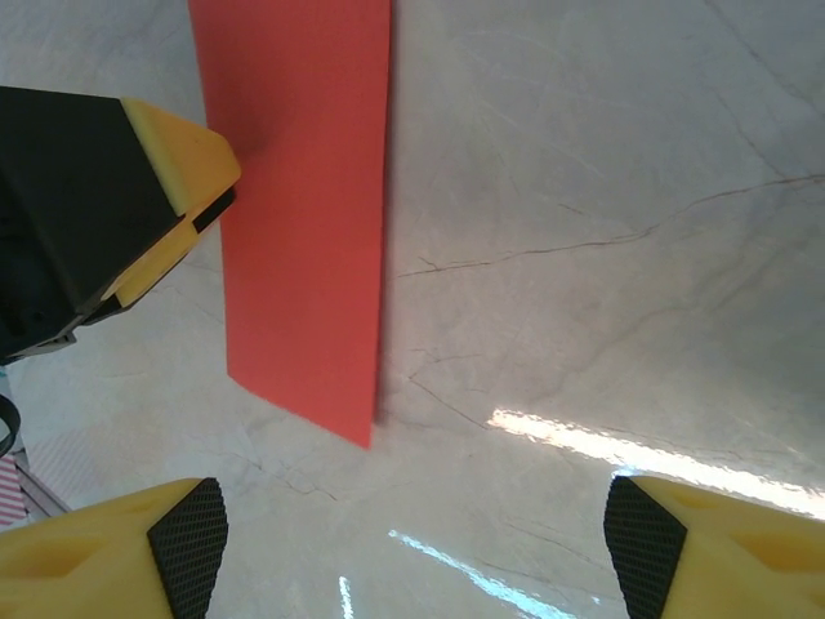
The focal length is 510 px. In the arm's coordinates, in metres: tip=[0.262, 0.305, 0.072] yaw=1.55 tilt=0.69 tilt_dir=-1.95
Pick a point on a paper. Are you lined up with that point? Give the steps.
Paper: pixel (303, 219)
Spot straight below the gripper: (549, 396)
Error right in the picture ≈ -0.095 m
Error up in the picture ≈ 0.046 m
Picture right, in the arm's axes = (cos(yaw), sin(yaw)) = (cos(1.55), sin(1.55)) = (0.021, 1.000)
Picture up, in the arm's axes = (-sin(yaw), cos(yaw)) = (-1.000, 0.021)
Move = error right × picture right + error up × picture up = -0.095 × (0.021, 1.000) + 0.046 × (-1.000, 0.021) = (-0.048, -0.094) m
Target = tip + move = (0.262, 0.305) + (-0.048, -0.094) = (0.214, 0.211) m
Distance to move = √((-0.048)² + (-0.094)²) = 0.106 m
Lined up (within 0.02 m)? 0.106 ≥ 0.02, so no
